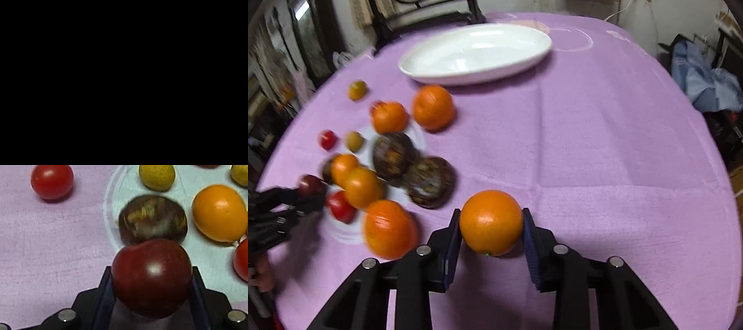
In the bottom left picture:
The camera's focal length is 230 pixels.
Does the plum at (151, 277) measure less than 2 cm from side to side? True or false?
False.
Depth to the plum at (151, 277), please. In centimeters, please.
Close to 9.3 cm.
